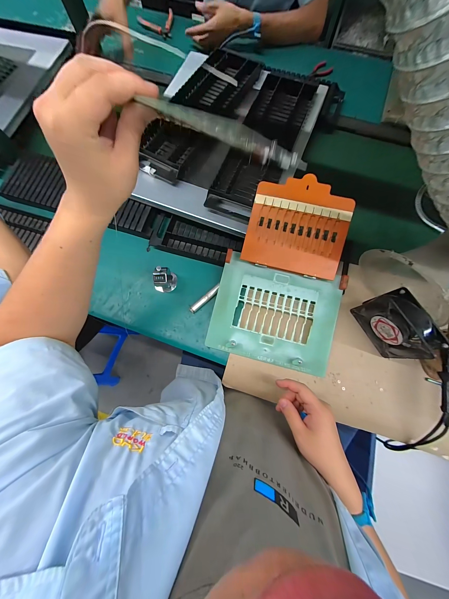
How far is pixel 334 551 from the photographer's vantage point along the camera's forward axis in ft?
0.689

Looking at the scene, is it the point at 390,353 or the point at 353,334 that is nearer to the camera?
the point at 390,353

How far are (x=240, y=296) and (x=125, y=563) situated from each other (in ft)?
1.266

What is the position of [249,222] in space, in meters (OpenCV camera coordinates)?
(0.052, -0.163, 0.440)

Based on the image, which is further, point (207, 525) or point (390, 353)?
point (390, 353)

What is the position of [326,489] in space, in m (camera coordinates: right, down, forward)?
(0.141, 0.262, 0.288)

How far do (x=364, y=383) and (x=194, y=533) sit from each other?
1.359ft

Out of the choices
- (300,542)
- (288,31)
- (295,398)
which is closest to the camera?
(300,542)

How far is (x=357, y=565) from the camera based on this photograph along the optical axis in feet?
0.676

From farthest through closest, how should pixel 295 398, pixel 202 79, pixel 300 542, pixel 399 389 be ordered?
1. pixel 202 79
2. pixel 399 389
3. pixel 295 398
4. pixel 300 542

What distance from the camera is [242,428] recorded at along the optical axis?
32.0 cm

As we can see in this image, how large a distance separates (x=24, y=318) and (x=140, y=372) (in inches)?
38.11

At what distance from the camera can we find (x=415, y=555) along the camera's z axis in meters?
0.837

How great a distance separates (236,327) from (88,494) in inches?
13.09

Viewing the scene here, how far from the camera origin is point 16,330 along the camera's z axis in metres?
0.279

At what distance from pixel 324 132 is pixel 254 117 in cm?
27.8

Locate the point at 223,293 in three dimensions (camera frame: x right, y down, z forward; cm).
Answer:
(-0.1, -1.4, 46.1)

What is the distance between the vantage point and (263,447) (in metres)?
0.297

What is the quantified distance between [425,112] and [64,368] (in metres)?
0.442

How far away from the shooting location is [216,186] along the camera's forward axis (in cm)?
49.5

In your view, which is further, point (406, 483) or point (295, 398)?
point (406, 483)

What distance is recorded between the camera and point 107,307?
0.483 meters

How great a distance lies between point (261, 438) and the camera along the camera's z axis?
315 mm
